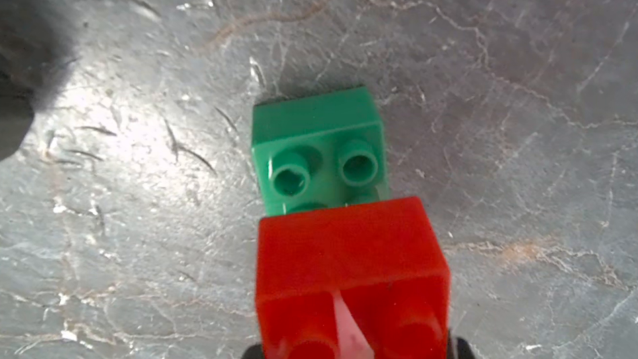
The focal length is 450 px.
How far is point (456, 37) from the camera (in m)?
0.121
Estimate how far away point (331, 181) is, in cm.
11.1
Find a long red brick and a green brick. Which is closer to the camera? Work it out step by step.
Long red brick: pixel (349, 267), depth ≈ 7.5 cm
Green brick: pixel (314, 128), depth ≈ 10.8 cm
Depths: 7.5 < 10.8
Closer: long red brick
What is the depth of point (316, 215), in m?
0.085
